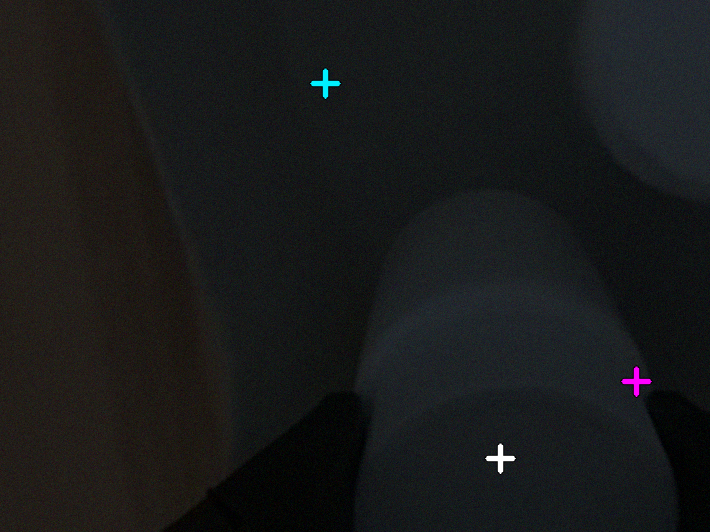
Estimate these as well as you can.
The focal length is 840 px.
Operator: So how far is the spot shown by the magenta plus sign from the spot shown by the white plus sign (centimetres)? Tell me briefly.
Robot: Somewhere around 2.1 centimetres.
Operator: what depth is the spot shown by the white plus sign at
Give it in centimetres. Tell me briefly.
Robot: Roughly 8.3 centimetres from the viewpoint.
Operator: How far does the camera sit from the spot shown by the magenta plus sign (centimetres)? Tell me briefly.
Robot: Its depth is about 9.3 centimetres.
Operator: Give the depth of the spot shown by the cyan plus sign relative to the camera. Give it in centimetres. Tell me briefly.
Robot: 16.6 centimetres, roughly.
